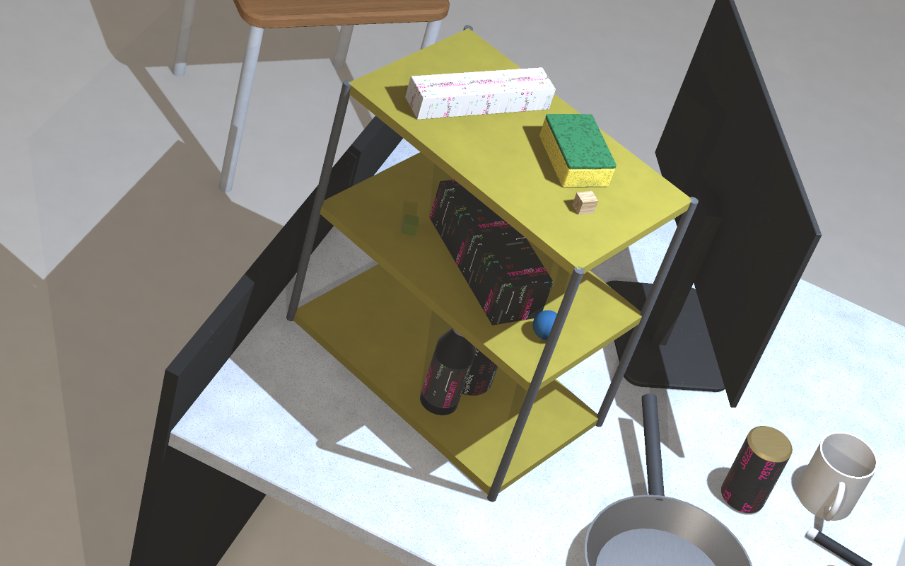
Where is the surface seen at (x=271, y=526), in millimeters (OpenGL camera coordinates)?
(-320, -430, -3309)

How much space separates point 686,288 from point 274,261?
0.61 m

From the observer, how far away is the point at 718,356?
2663 millimetres

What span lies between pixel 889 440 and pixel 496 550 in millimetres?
699

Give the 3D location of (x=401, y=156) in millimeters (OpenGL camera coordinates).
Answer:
(-84, 207, -3060)

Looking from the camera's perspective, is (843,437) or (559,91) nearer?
(843,437)

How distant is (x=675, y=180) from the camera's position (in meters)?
2.88

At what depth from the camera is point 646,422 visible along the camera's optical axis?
266.4 cm

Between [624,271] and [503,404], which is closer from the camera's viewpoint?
[503,404]

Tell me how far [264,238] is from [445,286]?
1.36 m

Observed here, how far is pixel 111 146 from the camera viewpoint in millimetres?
3926

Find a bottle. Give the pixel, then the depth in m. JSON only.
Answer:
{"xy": [447, 373], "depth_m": 2.591}

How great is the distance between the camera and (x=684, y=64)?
4.63 metres

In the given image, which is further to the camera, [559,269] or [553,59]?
[553,59]

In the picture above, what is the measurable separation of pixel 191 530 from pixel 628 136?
181.1cm

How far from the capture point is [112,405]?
3422mm

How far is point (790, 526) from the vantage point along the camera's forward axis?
2.67 metres

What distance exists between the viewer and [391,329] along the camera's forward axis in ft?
9.02
